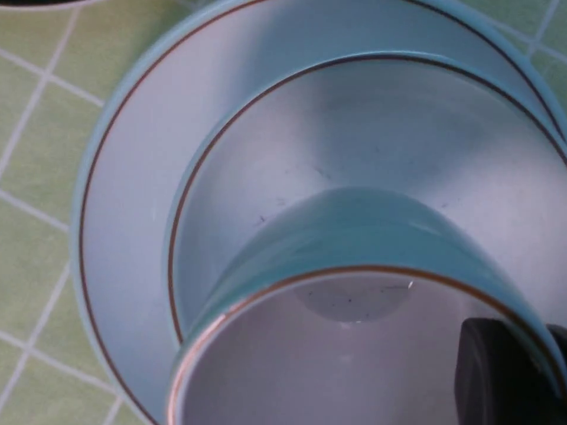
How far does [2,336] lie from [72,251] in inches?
2.05

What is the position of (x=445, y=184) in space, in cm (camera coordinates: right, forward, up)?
(5.6, 18.3, 1.0)

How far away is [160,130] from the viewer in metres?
0.19

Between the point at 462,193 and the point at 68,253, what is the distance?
0.15 metres

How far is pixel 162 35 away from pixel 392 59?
0.09 metres

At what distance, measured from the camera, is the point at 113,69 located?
8.06 inches

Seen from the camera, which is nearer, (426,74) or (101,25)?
(426,74)

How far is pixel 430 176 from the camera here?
18.1cm

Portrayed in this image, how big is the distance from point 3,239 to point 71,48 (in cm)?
7.6

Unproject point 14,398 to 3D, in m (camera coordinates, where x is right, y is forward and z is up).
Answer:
(-0.102, 0.209, -0.071)

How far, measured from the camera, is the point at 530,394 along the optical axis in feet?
0.28

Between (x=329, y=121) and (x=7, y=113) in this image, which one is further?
(x=7, y=113)

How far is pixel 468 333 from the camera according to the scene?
0.357 ft

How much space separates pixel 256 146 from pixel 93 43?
0.08 meters

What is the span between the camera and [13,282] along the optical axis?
208mm

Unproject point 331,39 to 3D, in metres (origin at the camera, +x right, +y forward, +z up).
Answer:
(0.016, 0.182, 0.059)

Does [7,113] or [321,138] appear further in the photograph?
[7,113]

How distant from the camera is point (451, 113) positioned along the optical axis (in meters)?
0.18

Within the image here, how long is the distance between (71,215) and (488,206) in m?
0.14

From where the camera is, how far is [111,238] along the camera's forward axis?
190 millimetres

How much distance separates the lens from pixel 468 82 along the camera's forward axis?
175 mm
